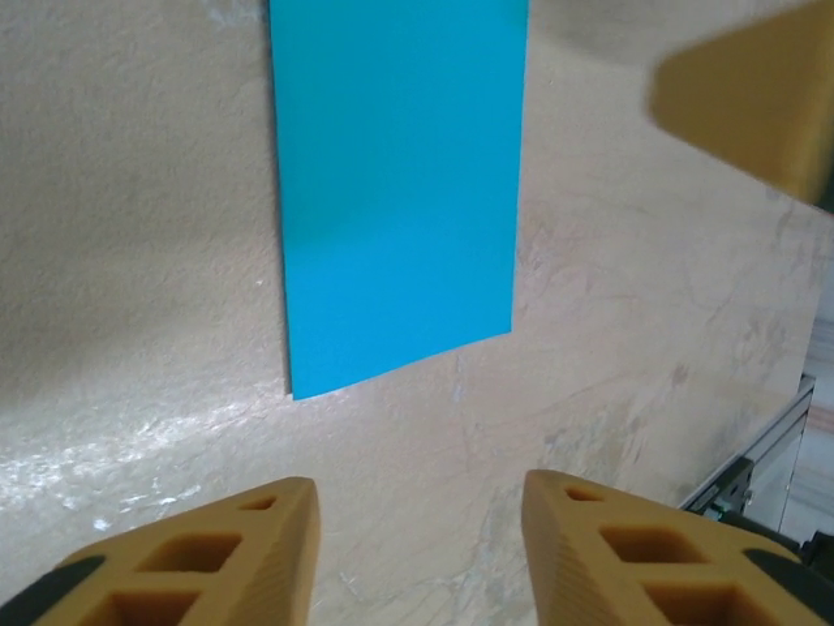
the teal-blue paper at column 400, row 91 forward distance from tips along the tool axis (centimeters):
9.4
